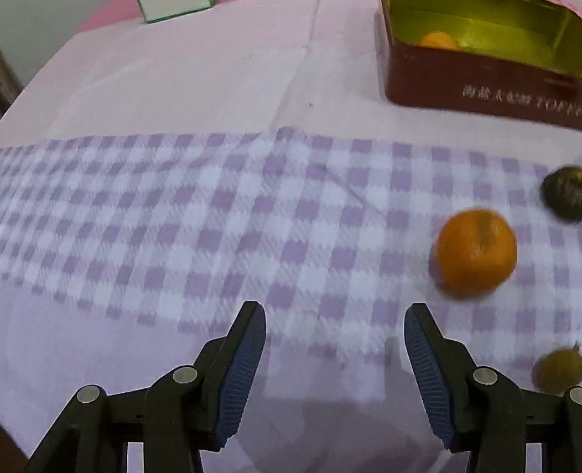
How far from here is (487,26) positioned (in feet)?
0.92

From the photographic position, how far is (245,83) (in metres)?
0.26

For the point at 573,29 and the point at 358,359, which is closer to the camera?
the point at 358,359

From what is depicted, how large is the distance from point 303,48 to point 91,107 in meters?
0.22

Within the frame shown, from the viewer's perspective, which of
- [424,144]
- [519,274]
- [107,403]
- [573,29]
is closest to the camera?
[107,403]

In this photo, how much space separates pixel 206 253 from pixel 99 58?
341mm

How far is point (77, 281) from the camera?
19.0 cm

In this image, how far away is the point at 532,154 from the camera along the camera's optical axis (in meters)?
0.19

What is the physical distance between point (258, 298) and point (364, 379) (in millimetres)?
64

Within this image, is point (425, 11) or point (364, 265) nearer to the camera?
point (364, 265)

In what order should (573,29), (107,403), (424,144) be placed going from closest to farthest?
(107,403)
(424,144)
(573,29)

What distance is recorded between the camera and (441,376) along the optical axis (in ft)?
0.25

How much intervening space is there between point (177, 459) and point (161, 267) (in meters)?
0.14

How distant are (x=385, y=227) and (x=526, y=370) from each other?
110 mm

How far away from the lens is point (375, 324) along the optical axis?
156mm

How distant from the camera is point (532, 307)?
14.5 cm

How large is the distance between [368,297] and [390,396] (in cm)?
5.0

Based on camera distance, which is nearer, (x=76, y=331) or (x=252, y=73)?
(x=76, y=331)

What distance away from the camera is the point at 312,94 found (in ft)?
0.78

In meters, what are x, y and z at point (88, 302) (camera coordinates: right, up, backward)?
(-0.127, -0.041, -0.182)

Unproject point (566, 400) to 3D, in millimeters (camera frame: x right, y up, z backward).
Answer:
(64, -42, -55)

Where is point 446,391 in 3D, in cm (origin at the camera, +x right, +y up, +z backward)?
(3.7, -3.9, -7.1)

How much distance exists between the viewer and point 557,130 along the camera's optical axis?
0.20 meters
